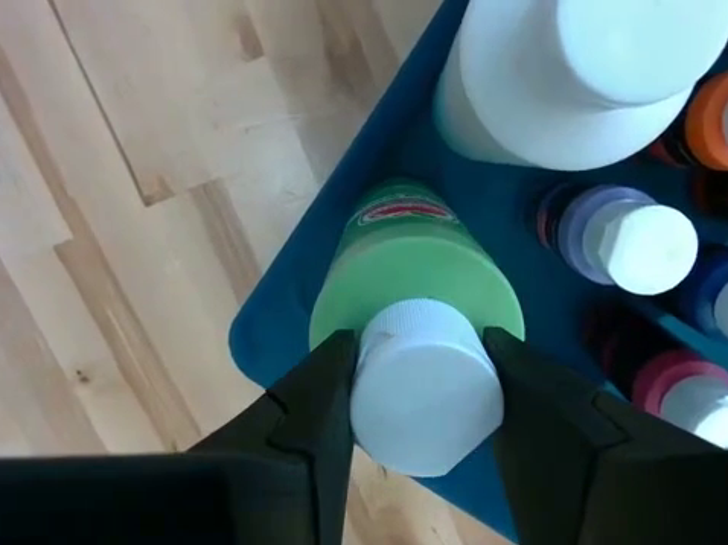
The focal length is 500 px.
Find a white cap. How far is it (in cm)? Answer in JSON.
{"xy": [425, 398], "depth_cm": 8.8}
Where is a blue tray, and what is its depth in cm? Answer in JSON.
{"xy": [486, 191], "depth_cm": 24.3}
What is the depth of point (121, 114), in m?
0.24
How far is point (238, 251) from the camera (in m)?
0.26
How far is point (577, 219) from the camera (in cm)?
16.8
